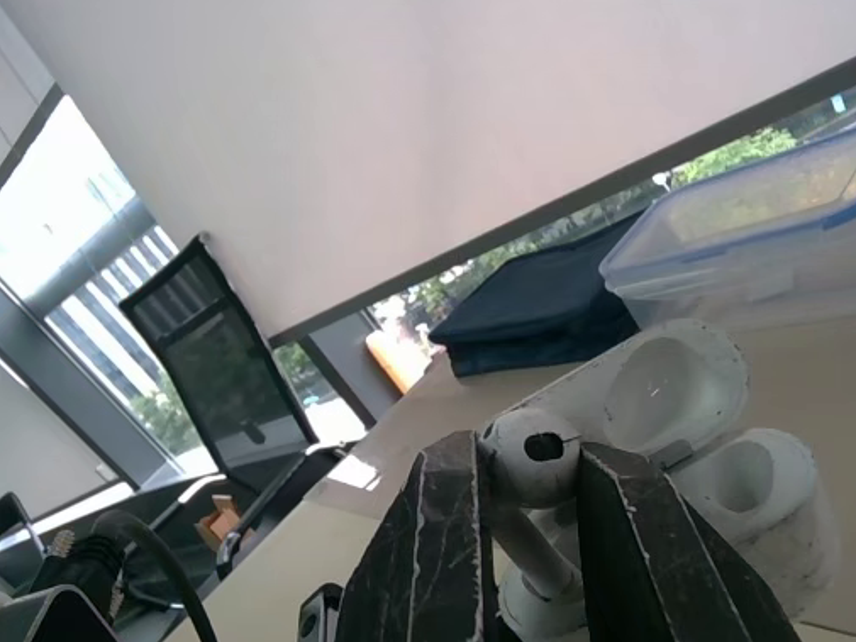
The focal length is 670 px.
the earbud @ (528, 463) grip opening = 0.5 inches.
the earbud @ (528, 463) camera range = 3.8 inches.
